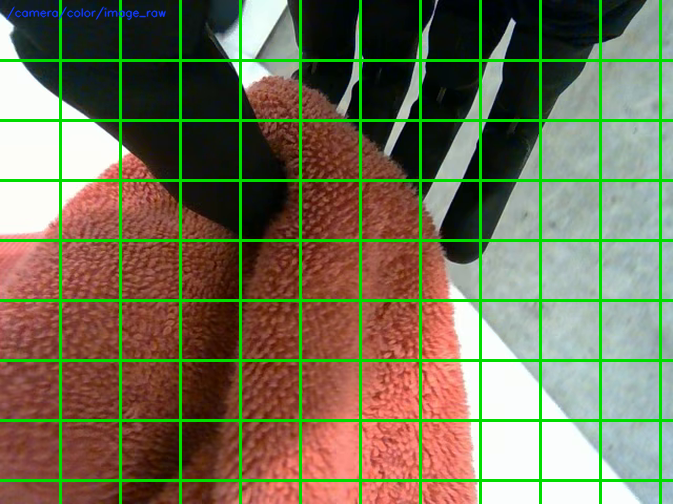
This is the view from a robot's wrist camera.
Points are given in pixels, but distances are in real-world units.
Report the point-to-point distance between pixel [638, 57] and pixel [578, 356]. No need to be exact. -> around 402 mm
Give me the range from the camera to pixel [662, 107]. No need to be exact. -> around 515 mm
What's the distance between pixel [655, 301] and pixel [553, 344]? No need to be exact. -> around 135 mm
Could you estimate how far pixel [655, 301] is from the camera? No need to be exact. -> around 516 mm
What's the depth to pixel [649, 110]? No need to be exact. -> around 522 mm
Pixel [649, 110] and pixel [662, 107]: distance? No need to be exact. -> around 12 mm
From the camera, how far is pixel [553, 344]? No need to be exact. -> around 585 mm
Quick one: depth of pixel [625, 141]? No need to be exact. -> around 537 mm
